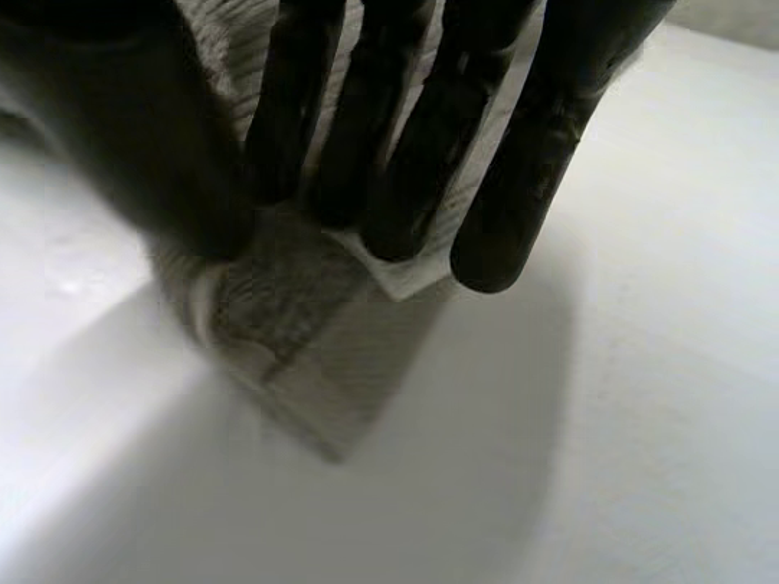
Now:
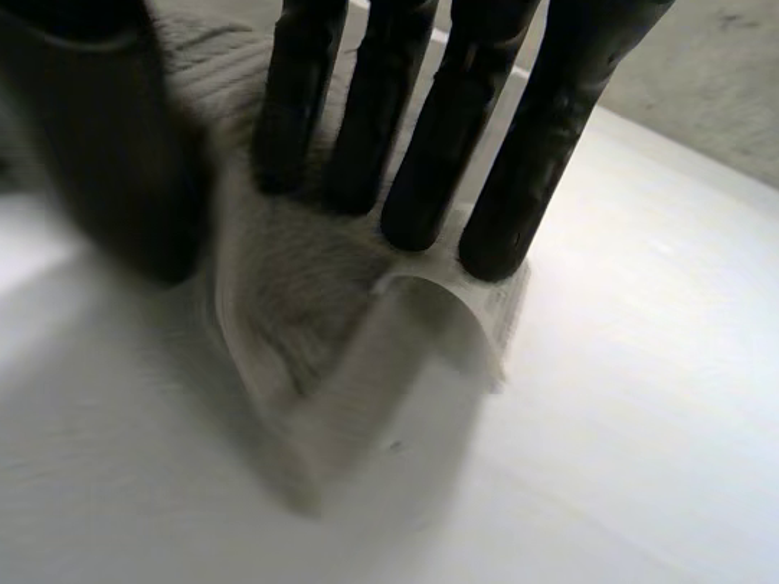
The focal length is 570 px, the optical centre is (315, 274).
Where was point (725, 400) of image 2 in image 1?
out of view
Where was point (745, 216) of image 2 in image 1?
out of view
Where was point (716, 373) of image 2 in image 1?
out of view
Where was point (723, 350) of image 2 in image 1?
out of view
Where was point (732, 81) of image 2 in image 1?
out of view
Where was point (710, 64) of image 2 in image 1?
out of view
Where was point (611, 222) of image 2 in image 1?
out of view
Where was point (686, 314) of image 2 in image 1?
out of view
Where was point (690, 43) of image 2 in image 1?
out of view
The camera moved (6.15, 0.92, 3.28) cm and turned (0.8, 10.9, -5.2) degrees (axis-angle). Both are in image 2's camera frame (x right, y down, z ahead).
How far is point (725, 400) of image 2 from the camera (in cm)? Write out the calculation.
In image 1: out of view, so can't triangulate
Depth by eye ≈ 16.4 cm
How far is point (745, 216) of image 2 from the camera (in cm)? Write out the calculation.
In image 1: out of view, so can't triangulate
Depth by eye ≈ 36.3 cm
